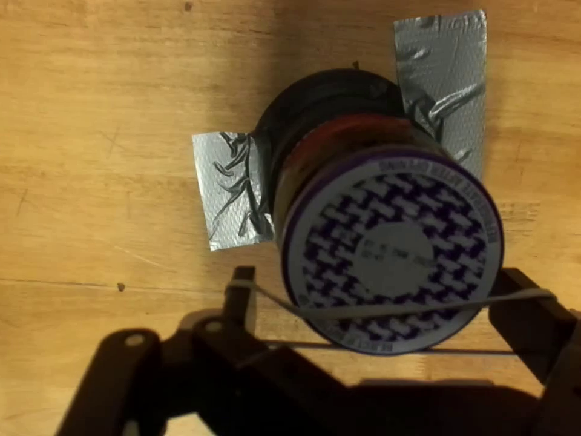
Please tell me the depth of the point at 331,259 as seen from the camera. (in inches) The point at 331,259 sits about 5.3 inches away.
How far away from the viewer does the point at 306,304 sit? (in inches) Somewhere near 5.5 inches.
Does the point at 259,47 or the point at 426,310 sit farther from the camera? The point at 259,47 lies farther out.
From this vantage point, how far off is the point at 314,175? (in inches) That's 5.4 inches.
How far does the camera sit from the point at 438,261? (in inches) Roughly 5.2 inches.
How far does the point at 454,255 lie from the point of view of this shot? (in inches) Close to 5.2 inches.
